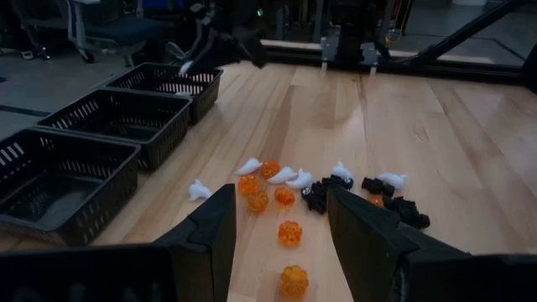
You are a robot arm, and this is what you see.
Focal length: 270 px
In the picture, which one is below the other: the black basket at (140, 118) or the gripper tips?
the gripper tips
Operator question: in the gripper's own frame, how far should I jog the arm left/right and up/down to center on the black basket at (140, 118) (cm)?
left: 20.5 centimeters, down: 3.4 centimeters
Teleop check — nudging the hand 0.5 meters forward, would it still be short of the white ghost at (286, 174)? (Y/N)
N
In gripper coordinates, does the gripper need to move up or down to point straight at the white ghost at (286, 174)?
down
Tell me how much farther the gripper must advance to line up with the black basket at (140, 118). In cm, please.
30.0 centimeters
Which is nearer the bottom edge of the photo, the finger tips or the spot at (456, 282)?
the spot at (456, 282)
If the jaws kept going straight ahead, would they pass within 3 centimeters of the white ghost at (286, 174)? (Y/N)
N
